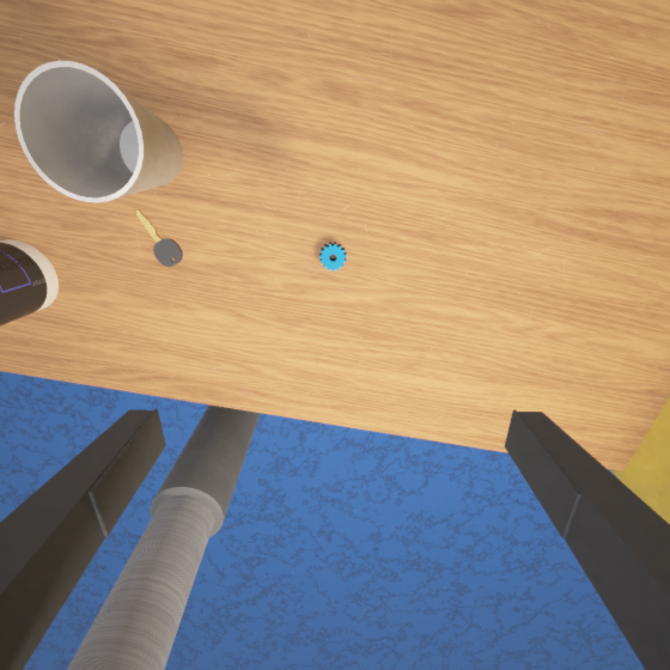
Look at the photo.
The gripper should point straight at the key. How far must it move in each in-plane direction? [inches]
6.4 inches to the left and 0.5 inches up
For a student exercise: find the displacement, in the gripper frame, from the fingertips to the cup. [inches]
7.4 inches to the left, 4.0 inches up and 8.8 inches forward
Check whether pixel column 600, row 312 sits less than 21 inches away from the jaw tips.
yes
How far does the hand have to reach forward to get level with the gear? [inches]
about 9.4 inches
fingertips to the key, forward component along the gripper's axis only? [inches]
about 9.9 inches
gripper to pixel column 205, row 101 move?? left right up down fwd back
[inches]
4.3 inches to the left, 5.1 inches up and 10.2 inches forward
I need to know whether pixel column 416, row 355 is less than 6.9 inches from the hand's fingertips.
no
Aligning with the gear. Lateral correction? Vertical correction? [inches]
0.1 inches to the left and 0.0 inches up
